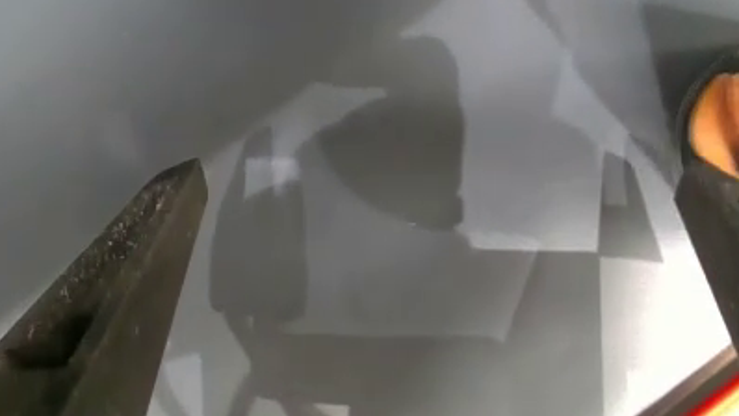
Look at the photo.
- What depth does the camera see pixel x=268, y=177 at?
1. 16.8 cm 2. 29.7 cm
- 1. 16.8 cm
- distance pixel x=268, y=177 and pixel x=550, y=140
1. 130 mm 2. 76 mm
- 2. 76 mm
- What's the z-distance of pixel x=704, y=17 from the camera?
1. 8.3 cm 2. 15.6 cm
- 2. 15.6 cm
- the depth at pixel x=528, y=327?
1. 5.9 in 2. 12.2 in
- 1. 5.9 in
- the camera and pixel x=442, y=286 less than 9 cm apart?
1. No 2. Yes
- 1. No
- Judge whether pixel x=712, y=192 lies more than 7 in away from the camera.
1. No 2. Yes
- 1. No
